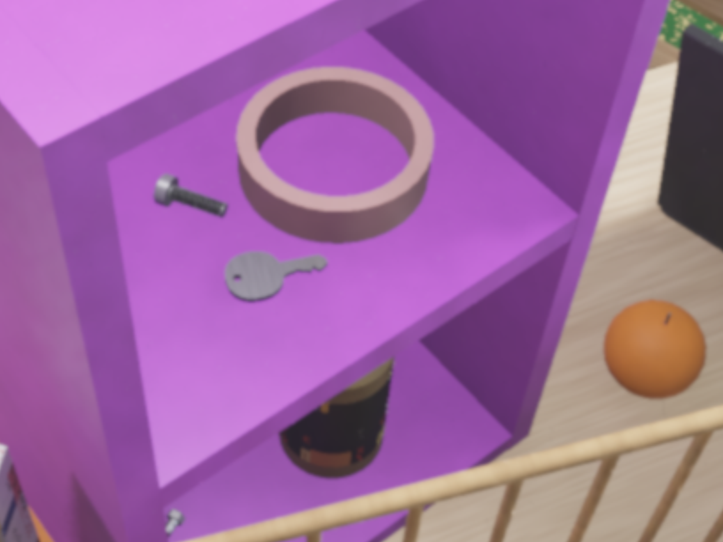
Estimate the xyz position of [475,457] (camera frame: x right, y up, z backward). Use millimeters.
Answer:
(69, -113, -747)

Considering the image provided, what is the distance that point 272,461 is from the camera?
2.419 ft

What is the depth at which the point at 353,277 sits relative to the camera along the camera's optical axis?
0.56 metres

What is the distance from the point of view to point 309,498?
72.4 centimetres

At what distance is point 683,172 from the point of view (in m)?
0.83

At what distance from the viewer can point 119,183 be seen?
0.58 meters

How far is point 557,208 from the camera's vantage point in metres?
0.59

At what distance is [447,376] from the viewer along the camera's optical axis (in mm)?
781

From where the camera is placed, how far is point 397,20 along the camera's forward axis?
629 millimetres

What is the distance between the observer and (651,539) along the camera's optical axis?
0.64 metres

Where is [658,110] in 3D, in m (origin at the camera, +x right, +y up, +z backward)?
(0.231, 0.125, -0.960)
